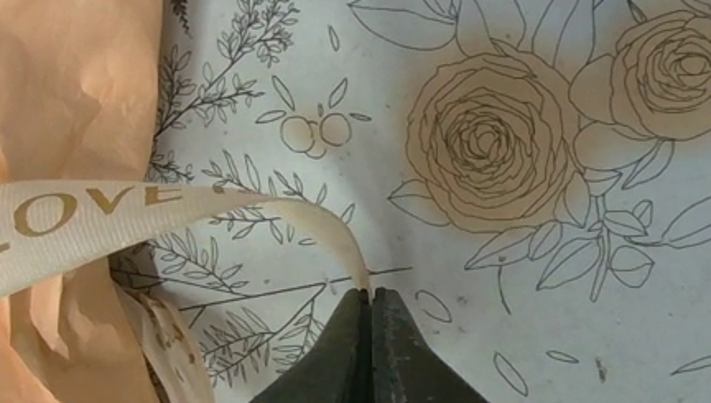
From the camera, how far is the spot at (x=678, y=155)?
14.6 cm
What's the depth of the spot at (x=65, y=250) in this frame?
13.4 cm
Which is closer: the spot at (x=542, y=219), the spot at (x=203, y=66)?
the spot at (x=542, y=219)
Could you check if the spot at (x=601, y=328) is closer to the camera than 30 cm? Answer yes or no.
yes
